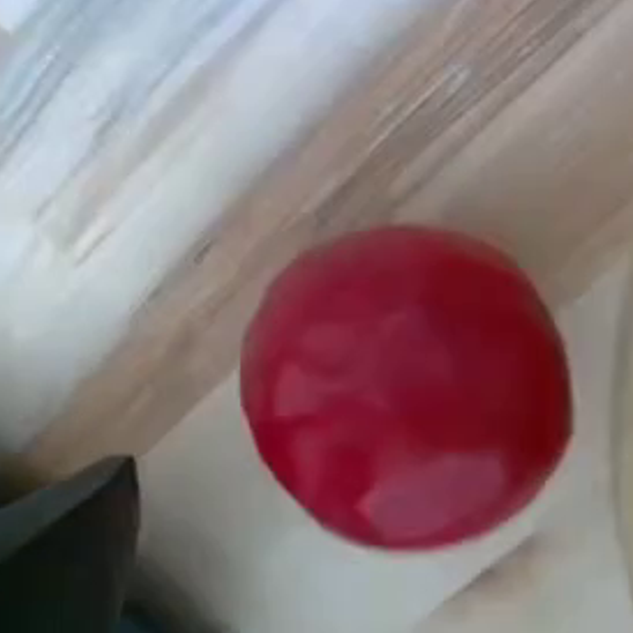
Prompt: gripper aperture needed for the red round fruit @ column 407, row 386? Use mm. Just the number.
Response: 66

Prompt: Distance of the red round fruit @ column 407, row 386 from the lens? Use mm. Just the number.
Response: 136

